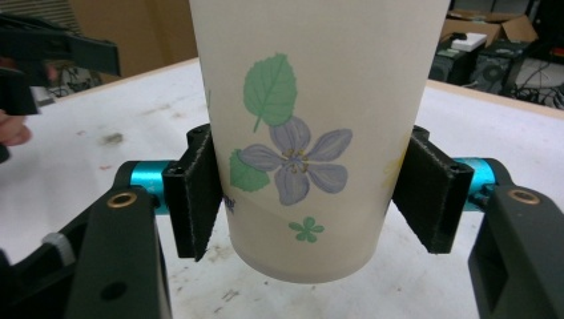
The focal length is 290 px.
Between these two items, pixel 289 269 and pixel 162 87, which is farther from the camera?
pixel 162 87

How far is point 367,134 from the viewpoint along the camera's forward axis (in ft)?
0.233

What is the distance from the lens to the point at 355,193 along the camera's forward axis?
8.0 centimetres

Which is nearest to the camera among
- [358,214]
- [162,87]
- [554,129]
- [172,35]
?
[358,214]

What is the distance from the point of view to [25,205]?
234mm

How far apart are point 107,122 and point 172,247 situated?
230 mm

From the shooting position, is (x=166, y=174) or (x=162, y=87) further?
(x=162, y=87)

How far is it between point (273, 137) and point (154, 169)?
0.037m

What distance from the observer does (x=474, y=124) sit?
28.7 centimetres

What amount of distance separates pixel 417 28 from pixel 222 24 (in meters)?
0.041

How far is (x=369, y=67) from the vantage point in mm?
61

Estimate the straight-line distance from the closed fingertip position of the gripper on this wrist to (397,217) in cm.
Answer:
11.6

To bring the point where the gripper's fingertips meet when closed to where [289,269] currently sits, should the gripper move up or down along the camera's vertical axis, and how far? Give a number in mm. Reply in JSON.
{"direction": "down", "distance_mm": 26}

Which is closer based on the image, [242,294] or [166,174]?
[166,174]

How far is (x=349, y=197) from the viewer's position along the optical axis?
8.0 cm

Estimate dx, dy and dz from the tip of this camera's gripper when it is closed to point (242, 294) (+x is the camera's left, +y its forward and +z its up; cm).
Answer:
(3.1, 4.9, -6.7)

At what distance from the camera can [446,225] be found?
3.08 inches

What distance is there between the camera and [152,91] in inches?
16.47

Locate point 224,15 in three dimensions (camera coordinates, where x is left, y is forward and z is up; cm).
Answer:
(1.2, 6.1, 3.1)

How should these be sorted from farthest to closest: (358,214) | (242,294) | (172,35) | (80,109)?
(172,35), (80,109), (242,294), (358,214)

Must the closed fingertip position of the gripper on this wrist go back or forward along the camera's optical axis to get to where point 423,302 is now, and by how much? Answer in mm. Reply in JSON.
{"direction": "forward", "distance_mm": 39}

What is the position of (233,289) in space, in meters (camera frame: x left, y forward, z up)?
(0.027, 0.164, -0.074)

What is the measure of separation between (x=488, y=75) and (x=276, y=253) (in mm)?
1690

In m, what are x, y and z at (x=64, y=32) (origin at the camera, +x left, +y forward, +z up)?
(0.162, 0.214, 0.095)

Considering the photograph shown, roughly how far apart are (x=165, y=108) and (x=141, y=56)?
147.0 centimetres

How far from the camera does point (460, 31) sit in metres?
2.083

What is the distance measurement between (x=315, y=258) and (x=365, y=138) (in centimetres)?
4.1
